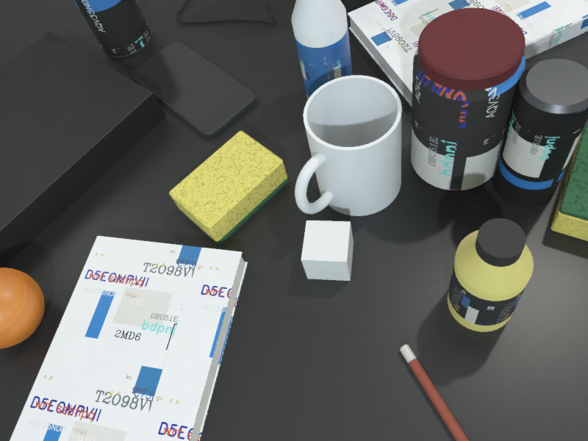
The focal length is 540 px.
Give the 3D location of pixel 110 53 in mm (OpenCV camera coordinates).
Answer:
(-231, -211, 678)

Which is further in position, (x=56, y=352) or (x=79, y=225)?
(x=79, y=225)

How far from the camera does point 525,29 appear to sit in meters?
0.56

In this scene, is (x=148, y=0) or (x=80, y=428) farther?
(x=148, y=0)

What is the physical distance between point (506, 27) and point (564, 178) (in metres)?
0.17

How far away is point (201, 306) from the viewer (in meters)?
0.46

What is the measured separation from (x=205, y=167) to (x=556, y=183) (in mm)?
316

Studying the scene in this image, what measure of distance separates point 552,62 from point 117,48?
0.50 metres

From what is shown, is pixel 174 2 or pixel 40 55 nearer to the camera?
pixel 40 55

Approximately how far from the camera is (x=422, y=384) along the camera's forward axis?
415mm

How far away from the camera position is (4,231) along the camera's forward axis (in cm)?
52.5

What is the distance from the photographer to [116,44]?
662 mm

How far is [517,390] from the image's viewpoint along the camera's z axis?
408mm

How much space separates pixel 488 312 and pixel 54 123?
47.9cm

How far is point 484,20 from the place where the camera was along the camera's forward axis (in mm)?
408

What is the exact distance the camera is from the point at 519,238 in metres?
0.35

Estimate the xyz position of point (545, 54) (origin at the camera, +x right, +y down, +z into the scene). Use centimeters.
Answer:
(26.7, -17.6, 57.1)
